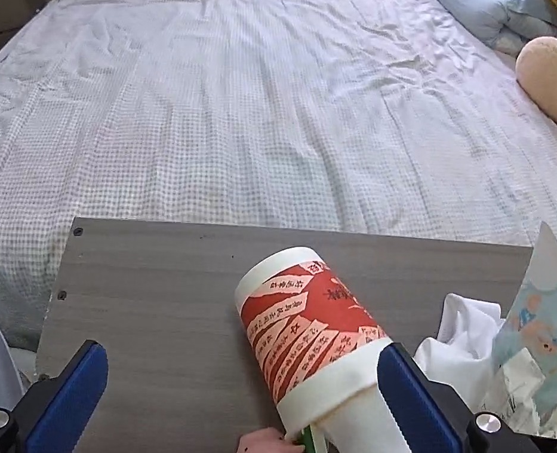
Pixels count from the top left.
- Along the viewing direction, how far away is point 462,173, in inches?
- 18.6in
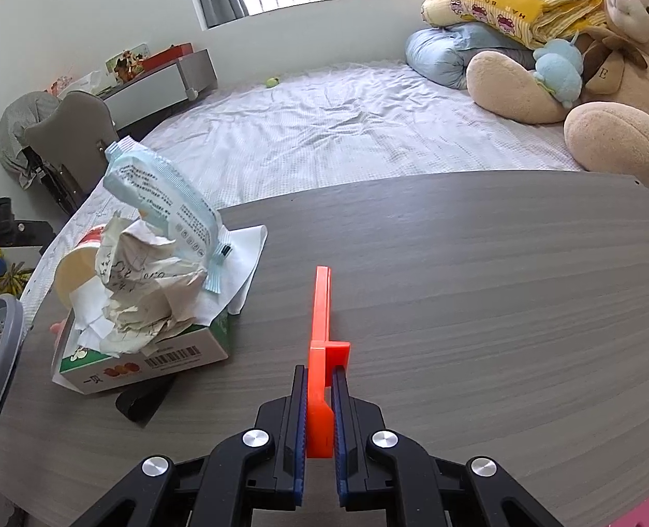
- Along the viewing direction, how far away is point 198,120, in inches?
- 41.1in
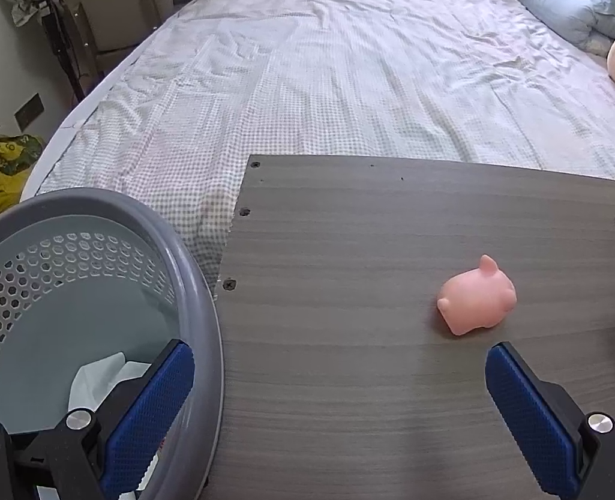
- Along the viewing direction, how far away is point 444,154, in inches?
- 16.6in
